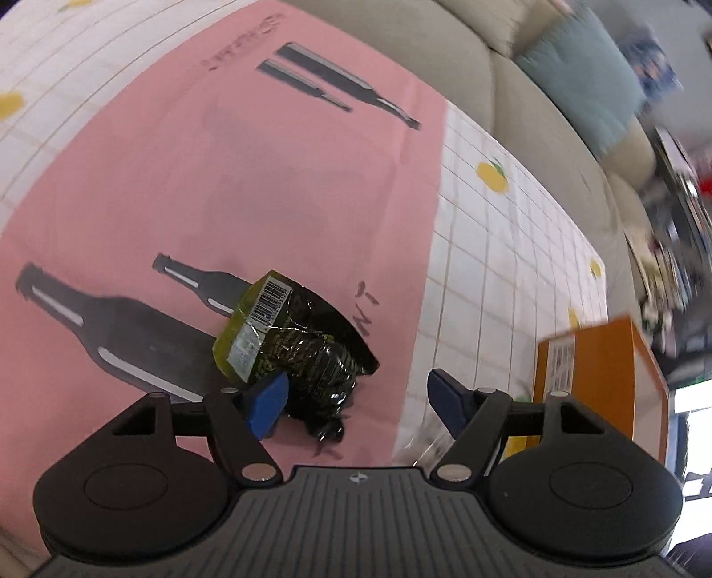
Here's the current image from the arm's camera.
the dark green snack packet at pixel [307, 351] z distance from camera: 14.2 cm
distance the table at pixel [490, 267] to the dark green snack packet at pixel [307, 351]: 23.9 cm
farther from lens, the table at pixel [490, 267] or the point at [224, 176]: The table at pixel [490, 267]
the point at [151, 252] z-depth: 16.3 cm
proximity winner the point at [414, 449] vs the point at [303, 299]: The point at [303, 299]
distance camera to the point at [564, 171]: 56.3 cm
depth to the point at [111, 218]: 15.3 cm
